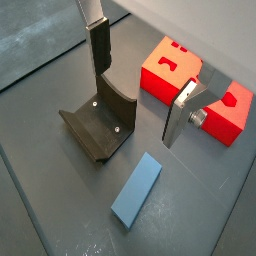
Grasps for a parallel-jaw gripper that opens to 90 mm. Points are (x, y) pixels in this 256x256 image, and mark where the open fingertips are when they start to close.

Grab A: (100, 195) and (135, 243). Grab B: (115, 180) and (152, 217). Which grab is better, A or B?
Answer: B

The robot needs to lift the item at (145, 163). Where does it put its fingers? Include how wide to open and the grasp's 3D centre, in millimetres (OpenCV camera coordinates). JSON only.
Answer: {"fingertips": [[124, 177], [151, 205]], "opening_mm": 60, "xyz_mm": [22, 84, 278]}

